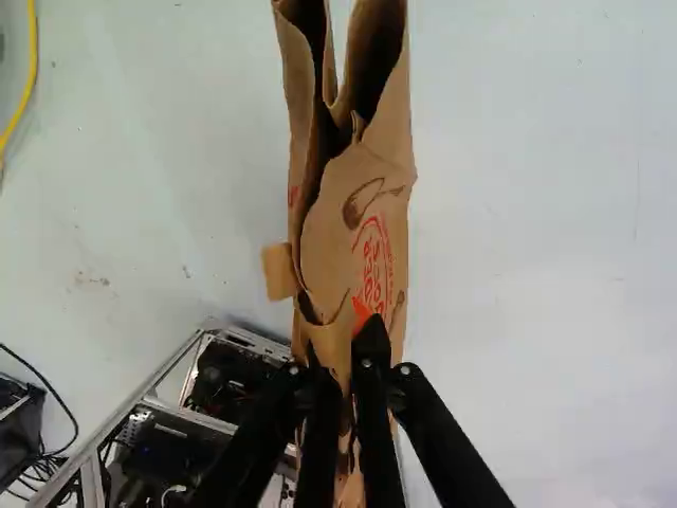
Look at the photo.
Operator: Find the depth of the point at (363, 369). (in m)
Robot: About 0.126 metres from the camera.
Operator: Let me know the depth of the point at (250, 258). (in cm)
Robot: Its depth is about 66.4 centimetres.
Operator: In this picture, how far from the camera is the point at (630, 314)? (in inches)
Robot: The point at (630, 314) sits about 27.4 inches away.
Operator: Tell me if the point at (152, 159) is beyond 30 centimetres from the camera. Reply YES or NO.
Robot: YES
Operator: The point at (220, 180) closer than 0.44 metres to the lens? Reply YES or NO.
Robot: NO
